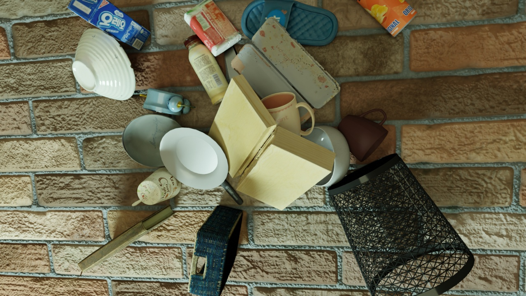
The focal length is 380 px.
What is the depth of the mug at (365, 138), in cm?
81.7
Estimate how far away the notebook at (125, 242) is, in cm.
90.9
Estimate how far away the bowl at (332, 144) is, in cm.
82.5
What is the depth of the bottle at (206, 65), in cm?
87.0
